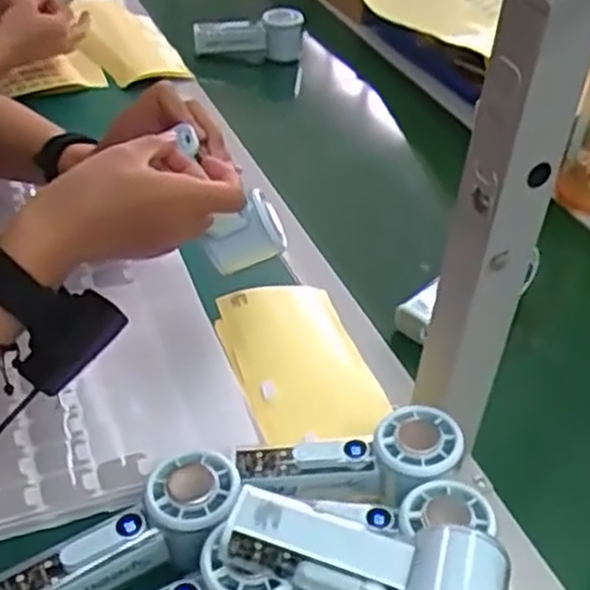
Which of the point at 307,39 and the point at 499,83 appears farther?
the point at 307,39

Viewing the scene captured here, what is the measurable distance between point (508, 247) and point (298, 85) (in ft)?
2.694

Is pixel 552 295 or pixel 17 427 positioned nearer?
pixel 17 427

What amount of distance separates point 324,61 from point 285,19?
10.8 cm

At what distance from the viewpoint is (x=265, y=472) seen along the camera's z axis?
1.738 feet

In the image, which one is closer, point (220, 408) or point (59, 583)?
point (59, 583)

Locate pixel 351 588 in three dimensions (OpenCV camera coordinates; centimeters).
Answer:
(2.9, 15.2, 41.4)

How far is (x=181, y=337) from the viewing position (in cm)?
64.0

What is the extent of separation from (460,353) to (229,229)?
0.738 feet

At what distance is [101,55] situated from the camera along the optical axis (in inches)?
46.89

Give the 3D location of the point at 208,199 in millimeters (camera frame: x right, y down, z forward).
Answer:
(-55, -61, 516)

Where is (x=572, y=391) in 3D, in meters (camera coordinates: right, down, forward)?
(0.355, 0.123, 1.018)

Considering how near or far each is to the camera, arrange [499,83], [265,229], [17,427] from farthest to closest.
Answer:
[265,229] > [17,427] > [499,83]

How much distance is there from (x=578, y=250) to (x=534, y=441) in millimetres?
265

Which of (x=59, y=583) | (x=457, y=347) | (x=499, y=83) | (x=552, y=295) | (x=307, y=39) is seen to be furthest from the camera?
(x=307, y=39)

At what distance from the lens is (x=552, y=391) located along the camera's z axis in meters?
1.030

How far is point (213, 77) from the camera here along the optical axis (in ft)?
3.962

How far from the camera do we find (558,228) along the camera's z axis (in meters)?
0.940

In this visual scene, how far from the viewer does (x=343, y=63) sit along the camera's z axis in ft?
4.142

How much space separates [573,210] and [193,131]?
20.43 inches

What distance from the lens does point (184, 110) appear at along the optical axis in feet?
1.944

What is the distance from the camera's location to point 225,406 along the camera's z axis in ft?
2.031

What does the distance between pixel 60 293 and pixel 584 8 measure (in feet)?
1.103
